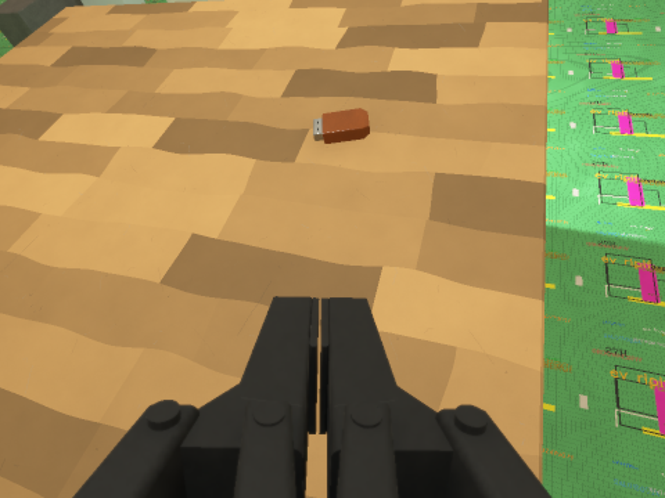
> Looking at this photo, is the point at x=147, y=43 or the plug at pixel x=341, y=126 farther from where the picture was taken?
The point at x=147, y=43
> Can you tell how far the point at x=153, y=368 is from the camera in cm?
25.0 centimetres
> Which of the point at x=543, y=155 and the point at x=17, y=198 is the camera farther from?
The point at x=17, y=198
> How far away from the viewer does the point at x=391, y=270 sit in cm?
26.6 centimetres
> Estimate how far from the lens the point at x=294, y=273 is. (in cm)
27.6 centimetres
